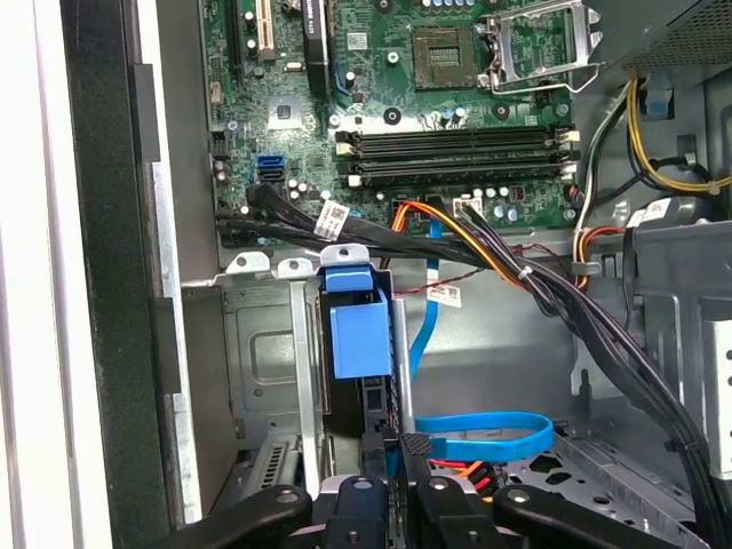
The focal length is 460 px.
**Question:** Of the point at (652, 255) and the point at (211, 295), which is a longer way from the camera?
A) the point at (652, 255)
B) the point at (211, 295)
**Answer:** B

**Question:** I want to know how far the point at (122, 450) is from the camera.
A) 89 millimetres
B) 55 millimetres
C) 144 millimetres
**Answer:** C

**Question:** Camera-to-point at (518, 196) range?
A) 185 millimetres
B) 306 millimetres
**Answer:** B

